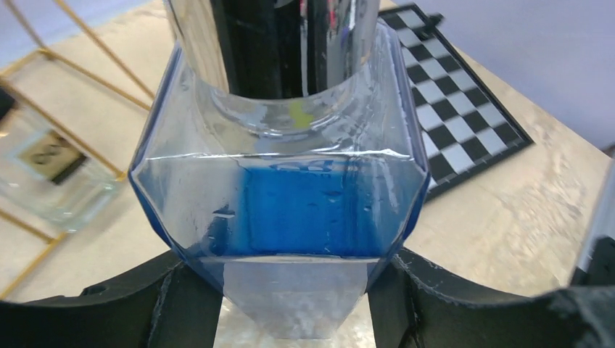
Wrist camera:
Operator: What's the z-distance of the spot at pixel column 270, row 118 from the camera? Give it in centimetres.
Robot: 6.3cm.
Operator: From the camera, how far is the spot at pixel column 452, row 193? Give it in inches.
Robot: 16.5in.
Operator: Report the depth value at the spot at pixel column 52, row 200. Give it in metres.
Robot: 0.262m.
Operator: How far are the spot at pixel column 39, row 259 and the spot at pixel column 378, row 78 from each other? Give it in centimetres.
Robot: 36.8cm.
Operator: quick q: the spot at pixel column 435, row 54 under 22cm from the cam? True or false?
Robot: False.
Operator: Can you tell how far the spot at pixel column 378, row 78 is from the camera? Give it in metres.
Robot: 0.076m.
